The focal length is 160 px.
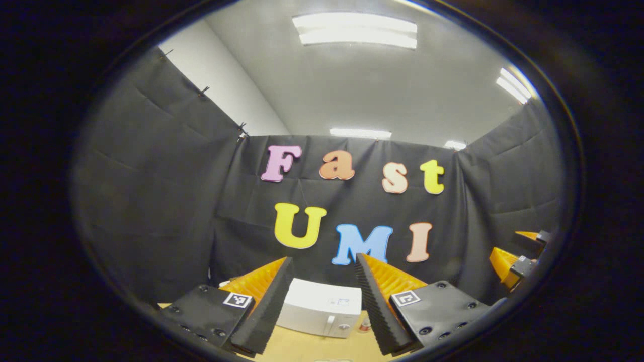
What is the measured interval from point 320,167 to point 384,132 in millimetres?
2424

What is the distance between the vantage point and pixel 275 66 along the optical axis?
1.78 meters

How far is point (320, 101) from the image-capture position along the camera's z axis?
2.53 m

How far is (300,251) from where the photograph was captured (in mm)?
956

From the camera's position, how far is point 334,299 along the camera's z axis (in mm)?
562

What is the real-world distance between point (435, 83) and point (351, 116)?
5.755 ft

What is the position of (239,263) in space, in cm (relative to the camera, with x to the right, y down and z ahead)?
(-59.0, 64.8, 91.0)

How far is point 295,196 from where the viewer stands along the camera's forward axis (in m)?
1.10

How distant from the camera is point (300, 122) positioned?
10.725ft

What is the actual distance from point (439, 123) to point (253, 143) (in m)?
3.02

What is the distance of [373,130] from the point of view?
300.2cm

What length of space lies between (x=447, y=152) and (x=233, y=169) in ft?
6.18

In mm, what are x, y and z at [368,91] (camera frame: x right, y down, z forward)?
(727, -1642, 2047)

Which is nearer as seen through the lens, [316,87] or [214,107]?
[214,107]

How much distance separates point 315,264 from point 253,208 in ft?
2.02

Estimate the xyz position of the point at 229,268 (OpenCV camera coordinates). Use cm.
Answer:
(-67.7, 70.4, 88.7)

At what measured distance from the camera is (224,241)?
3.184ft

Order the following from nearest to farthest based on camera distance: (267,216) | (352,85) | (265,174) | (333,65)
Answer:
1. (267,216)
2. (265,174)
3. (333,65)
4. (352,85)

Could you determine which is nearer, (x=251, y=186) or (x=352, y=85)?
(x=251, y=186)

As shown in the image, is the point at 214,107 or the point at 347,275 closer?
the point at 347,275

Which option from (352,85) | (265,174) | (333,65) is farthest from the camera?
(352,85)

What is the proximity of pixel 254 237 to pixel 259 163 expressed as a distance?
66.7 cm

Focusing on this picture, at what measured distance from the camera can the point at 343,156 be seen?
3.879 feet
